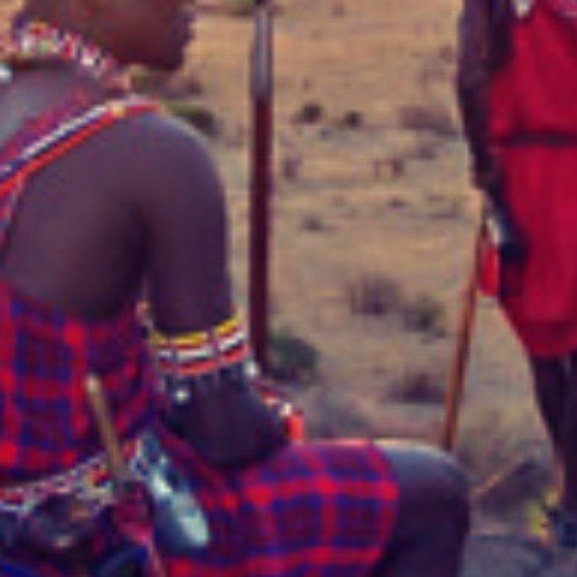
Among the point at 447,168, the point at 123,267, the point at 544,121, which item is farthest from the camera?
the point at 447,168

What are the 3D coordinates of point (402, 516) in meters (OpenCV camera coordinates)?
(0.20, 0.40, 2.52)

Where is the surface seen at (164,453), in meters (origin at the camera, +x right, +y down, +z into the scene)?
(-0.20, 0.27, 2.40)

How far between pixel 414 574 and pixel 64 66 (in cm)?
108

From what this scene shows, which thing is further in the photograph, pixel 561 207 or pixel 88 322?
pixel 561 207

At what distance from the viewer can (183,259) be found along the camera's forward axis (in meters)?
2.19

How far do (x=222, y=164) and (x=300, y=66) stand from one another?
4.91m

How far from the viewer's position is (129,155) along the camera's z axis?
2.16 m

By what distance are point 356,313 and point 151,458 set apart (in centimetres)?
602

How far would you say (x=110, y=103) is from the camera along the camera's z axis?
2.22m

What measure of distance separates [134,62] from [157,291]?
46cm

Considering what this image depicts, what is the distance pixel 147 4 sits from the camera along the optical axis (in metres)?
2.35

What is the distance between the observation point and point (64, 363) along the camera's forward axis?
226 centimetres

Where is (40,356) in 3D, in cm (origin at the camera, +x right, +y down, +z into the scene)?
(-38, 10, 225)

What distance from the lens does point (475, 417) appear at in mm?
6684

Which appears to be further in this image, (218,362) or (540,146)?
(540,146)

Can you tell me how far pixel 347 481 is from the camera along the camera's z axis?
97.0 inches

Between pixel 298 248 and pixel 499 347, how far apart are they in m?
2.09

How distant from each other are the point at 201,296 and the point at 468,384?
5.20 meters

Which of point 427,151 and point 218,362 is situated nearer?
point 218,362

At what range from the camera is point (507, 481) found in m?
5.80

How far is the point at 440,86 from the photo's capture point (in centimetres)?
1479

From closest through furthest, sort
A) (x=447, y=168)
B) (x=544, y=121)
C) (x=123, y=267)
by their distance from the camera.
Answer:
(x=123, y=267) → (x=544, y=121) → (x=447, y=168)
